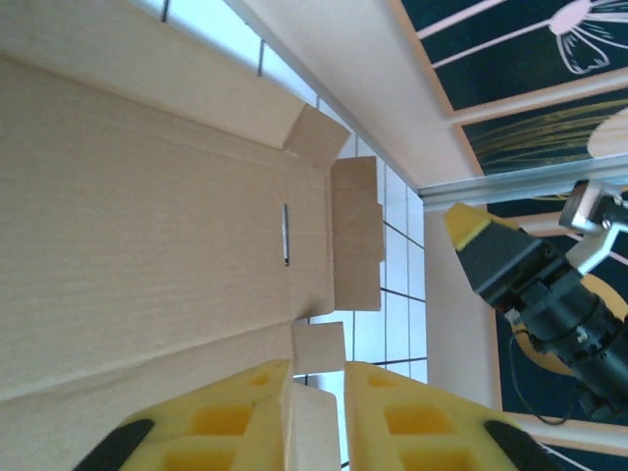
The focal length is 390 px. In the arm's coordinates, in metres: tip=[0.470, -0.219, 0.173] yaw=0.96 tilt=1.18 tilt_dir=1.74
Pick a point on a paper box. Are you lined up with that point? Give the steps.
Paper box: at (147, 226)
Going straight down, the gripper lands at: (10, 358)
Error right in the image ≈ 0.060 m
Error up in the image ≈ 0.076 m
Image right, in the arm's axes = (cos(yaw), sin(yaw)) = (cos(0.96), sin(0.96)) = (0.574, 0.819)
Image up, in the arm's axes = (-sin(yaw), cos(yaw)) = (-0.819, 0.574)
Move = error right · image right + error up · image up = 0.060 · (0.574, 0.819) + 0.076 · (-0.819, 0.574) = (-0.028, 0.093) m
Goal = tip + move = (0.470, -0.219) + (-0.028, 0.093) = (0.442, -0.126) m
Length of the move = √((-0.028)² + 0.093²) = 0.097 m
Lined up (within 0.02 m)? 0.097 ≥ 0.02, so no
